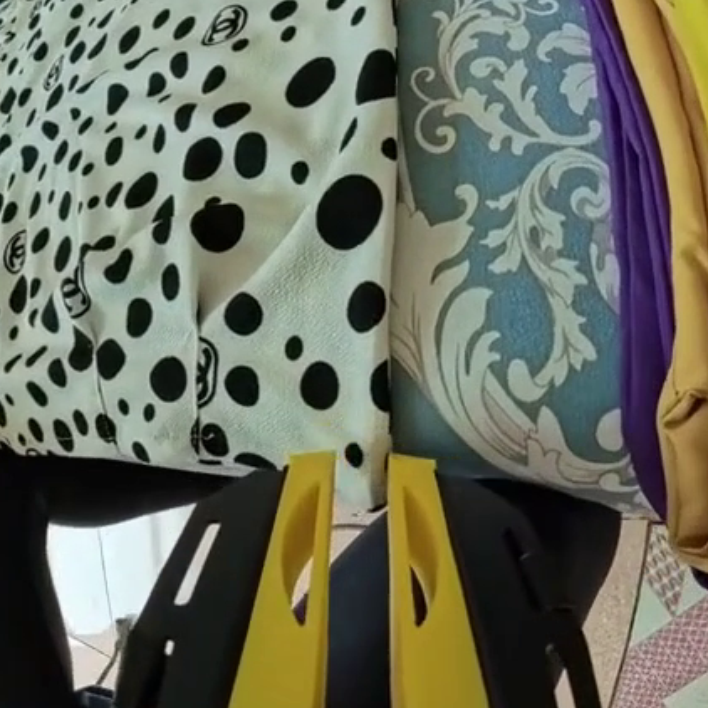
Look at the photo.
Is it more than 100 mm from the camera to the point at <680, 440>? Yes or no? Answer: Yes
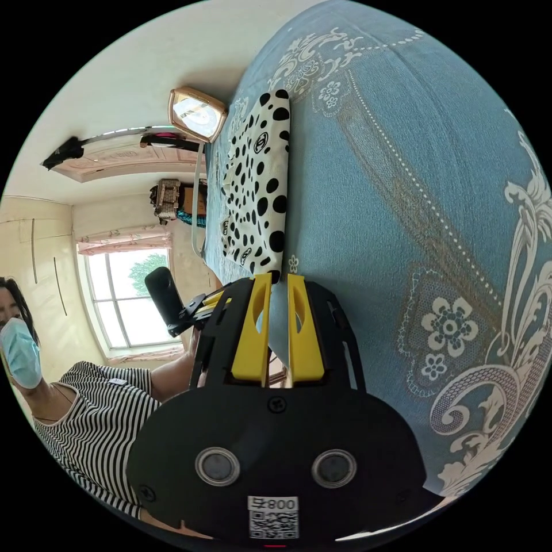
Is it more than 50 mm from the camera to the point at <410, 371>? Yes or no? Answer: Yes
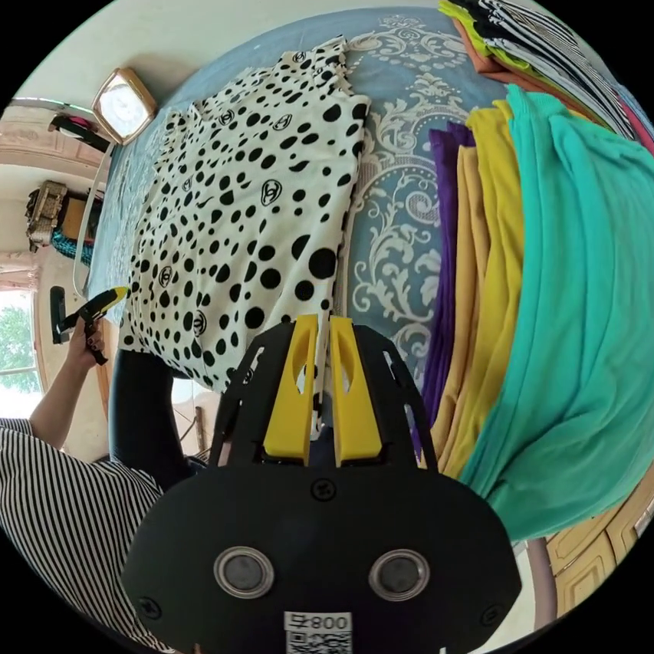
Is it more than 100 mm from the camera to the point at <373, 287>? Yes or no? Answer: Yes
